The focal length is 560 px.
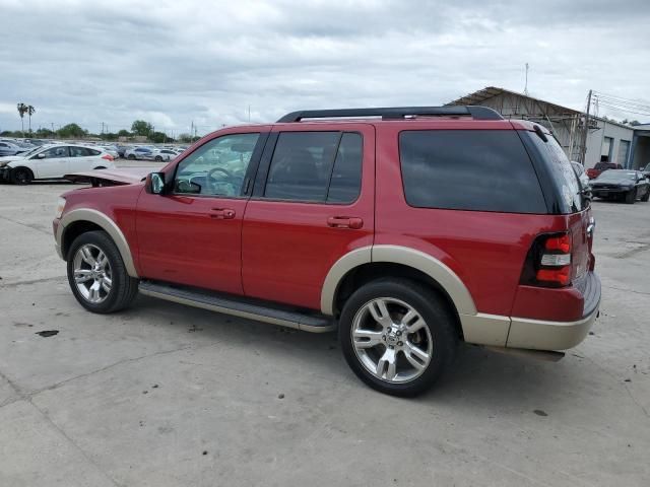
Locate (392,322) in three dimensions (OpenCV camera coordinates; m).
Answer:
(0.45, 0.53, 3.72)

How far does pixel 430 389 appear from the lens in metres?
3.66

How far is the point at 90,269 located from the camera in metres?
5.32

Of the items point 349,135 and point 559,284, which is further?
point 349,135

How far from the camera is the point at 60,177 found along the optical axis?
20.5 m

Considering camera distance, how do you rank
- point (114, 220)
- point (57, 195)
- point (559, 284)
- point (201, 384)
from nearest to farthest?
point (559, 284) → point (201, 384) → point (114, 220) → point (57, 195)

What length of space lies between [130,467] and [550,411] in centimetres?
261

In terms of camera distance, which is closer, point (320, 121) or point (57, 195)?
point (320, 121)

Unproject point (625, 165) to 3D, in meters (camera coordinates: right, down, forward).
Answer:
(27.48, -7.11, 50.84)

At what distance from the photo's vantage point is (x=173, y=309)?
5.55 m

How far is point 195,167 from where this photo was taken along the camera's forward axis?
4.68 m

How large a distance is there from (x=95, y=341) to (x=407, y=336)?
262 cm

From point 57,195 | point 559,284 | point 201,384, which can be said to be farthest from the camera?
point 57,195

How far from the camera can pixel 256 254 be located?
4.18 meters

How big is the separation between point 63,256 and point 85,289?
0.46m

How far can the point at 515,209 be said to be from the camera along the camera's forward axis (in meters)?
3.29

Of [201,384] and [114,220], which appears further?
[114,220]

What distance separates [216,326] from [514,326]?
278 cm

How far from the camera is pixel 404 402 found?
368 cm

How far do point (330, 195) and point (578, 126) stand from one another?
1627 inches

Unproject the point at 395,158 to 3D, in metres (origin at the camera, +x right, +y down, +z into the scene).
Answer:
(0.47, -0.57, 3.72)

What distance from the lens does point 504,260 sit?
10.7ft

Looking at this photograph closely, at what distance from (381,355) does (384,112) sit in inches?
68.0
